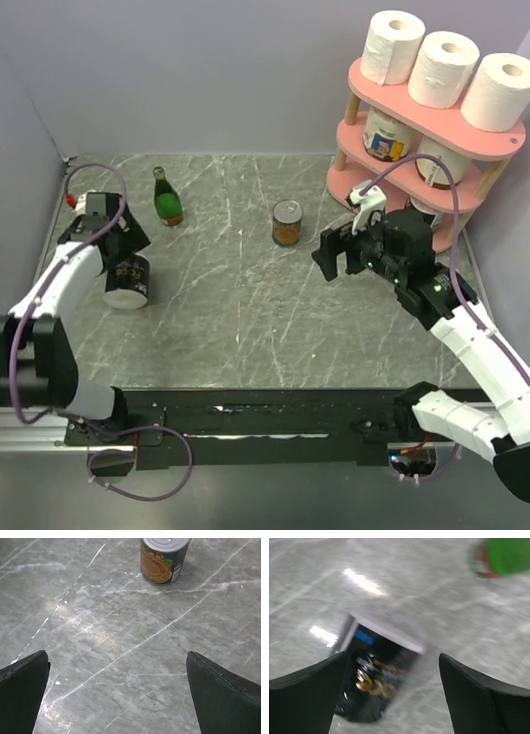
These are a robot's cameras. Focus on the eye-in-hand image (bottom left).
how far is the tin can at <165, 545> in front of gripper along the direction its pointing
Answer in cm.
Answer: 22.2 cm
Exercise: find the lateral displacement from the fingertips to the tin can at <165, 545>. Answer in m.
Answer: Right: 0.059 m
